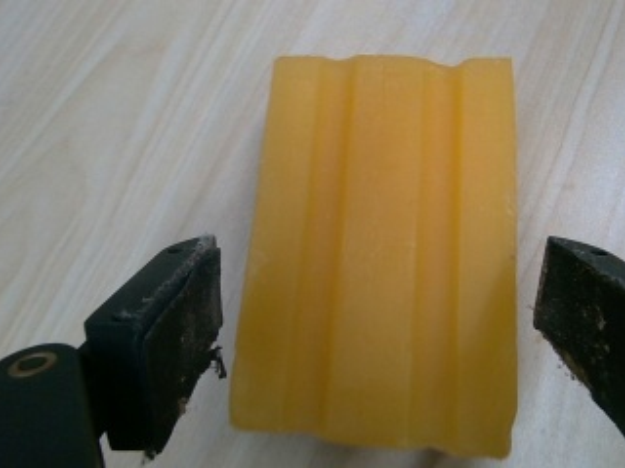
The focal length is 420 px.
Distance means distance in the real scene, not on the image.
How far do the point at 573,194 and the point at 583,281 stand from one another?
6.8 cm

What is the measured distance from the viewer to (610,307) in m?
0.071

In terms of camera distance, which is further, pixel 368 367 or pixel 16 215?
pixel 16 215

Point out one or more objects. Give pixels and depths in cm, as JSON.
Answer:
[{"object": "block", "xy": [381, 256], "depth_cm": 10.9}]

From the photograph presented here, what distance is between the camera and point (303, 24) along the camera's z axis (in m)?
0.166

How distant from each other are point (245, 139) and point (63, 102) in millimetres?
79

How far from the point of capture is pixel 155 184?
0.160 meters

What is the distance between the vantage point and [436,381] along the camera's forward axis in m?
0.101

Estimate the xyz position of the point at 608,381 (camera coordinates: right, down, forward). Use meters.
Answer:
(0.053, 0.027, 0.072)

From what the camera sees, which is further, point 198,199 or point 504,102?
point 198,199

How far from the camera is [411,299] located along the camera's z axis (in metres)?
0.106

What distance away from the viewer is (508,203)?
4.19 inches

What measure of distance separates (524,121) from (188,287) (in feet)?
0.410

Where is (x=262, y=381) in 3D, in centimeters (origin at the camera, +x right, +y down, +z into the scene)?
(-1.2, 3.7, 10.7)

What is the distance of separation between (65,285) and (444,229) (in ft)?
0.435

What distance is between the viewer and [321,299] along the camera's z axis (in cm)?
11.0

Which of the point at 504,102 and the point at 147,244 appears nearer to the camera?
the point at 504,102

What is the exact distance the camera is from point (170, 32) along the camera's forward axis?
0.175 metres
